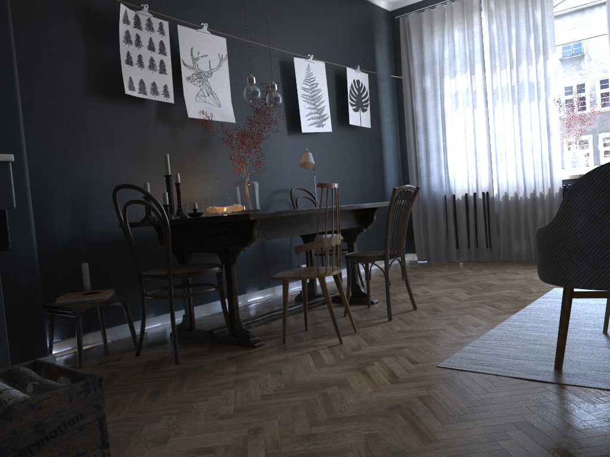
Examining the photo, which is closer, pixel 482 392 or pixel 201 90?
pixel 482 392

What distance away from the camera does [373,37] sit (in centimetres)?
591

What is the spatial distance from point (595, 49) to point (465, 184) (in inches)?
69.3

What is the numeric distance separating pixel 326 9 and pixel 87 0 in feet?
8.58

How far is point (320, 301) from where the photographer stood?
3.83 m

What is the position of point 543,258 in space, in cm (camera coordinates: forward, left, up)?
(208, -94, -9)

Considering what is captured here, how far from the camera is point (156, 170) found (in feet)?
11.8

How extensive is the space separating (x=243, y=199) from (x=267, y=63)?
4.55 ft

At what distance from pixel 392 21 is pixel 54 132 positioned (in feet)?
14.5

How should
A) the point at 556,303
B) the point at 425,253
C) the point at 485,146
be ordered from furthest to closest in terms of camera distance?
the point at 425,253
the point at 485,146
the point at 556,303

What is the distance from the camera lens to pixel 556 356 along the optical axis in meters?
2.12

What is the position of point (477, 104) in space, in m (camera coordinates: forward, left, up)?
(5.53, -1.80, 1.39)

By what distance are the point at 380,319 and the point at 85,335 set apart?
178cm

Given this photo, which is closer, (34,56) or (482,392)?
(482,392)

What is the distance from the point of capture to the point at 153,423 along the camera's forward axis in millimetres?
1894

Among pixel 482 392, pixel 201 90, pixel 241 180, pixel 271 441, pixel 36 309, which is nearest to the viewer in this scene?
pixel 271 441

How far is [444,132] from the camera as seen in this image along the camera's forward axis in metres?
5.74

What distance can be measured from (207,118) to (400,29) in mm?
3122

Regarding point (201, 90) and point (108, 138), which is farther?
point (201, 90)

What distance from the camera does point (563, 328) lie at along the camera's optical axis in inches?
82.2

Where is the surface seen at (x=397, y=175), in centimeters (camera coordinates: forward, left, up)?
(624, -109, 73)

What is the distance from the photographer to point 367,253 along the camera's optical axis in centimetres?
343

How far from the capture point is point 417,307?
3553mm
